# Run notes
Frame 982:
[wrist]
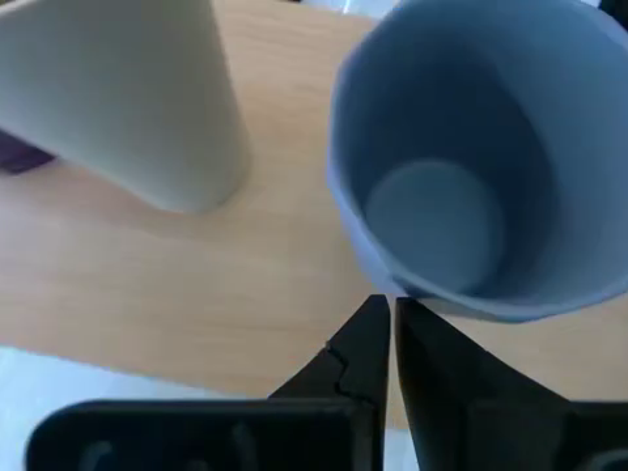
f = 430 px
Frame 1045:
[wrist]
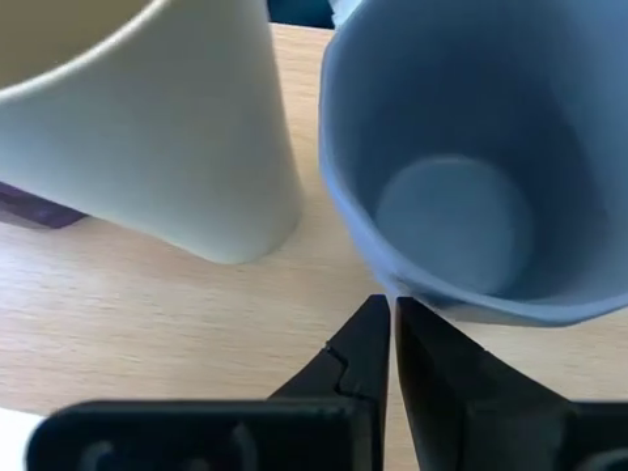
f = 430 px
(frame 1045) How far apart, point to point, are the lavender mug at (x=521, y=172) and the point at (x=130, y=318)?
Around 174mm, point to point.
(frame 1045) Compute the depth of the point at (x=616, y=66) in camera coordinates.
108mm or so.
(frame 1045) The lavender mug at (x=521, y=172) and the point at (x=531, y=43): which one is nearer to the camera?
The point at (x=531, y=43).
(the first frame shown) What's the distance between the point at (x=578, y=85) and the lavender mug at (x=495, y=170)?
~56mm
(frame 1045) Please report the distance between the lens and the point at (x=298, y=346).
Close to 176mm.
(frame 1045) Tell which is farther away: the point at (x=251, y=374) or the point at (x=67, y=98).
The point at (x=251, y=374), it's more distant.
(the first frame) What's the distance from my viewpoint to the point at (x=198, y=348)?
191mm or so.
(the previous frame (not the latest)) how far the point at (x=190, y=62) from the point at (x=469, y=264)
I'd say 131mm.
